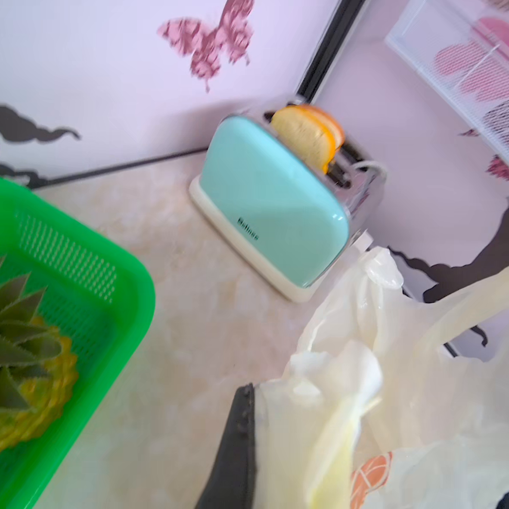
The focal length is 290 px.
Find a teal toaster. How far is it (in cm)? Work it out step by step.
Location: (288, 213)
Opposite edges: (214, 135), (350, 244)
Apparent size = √((350 - 214)² + (244 - 135)²) = 174 px
True size ≈ 24.1 cm
Depth = focal length × true size / apparent size = 290 × 24.1 / 174 = 40.2 cm
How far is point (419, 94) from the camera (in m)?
0.536
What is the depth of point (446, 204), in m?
0.557
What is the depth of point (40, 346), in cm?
19.8
